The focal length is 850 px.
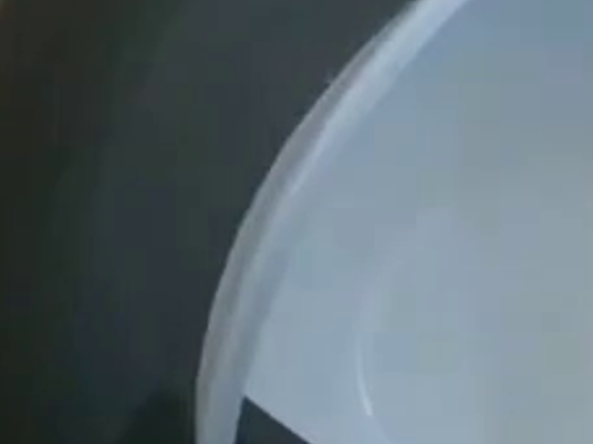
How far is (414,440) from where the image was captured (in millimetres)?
129

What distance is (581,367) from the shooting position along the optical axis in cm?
13.6

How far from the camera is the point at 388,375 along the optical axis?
12.7cm

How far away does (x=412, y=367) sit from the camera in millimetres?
128

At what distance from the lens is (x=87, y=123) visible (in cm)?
16.8

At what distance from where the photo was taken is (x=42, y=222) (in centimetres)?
16.5

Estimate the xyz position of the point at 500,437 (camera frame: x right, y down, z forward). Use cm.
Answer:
(3.0, 3.3, 13.3)

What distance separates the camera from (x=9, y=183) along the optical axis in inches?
6.47

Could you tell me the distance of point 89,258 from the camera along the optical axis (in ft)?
0.548

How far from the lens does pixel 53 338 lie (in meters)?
0.164

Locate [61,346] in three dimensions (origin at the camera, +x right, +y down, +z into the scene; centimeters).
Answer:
(-4.7, 2.5, 16.4)
